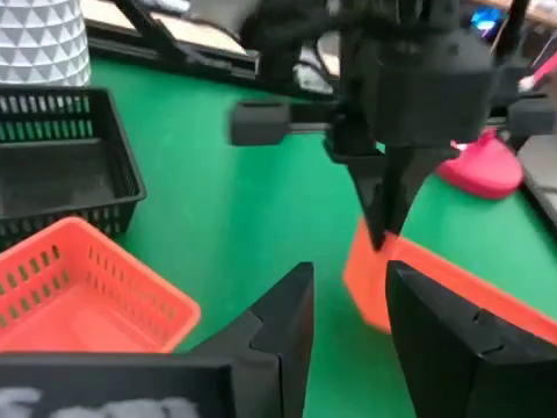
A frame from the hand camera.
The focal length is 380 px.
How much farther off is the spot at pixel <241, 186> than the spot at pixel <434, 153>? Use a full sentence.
In this image, the spot at pixel <241, 186> is behind the spot at pixel <434, 153> by roughly 7.6 inches.

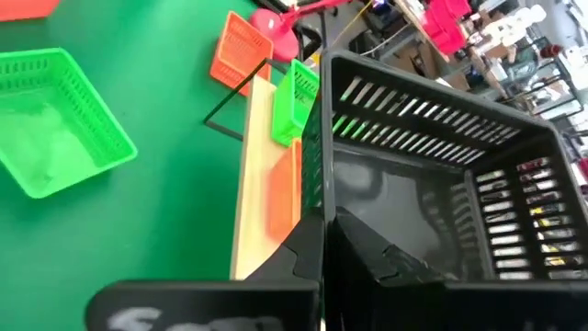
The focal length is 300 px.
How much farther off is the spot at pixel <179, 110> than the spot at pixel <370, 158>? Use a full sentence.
In this image, the spot at pixel <179, 110> is behind the spot at pixel <370, 158> by roughly 11.3 inches.

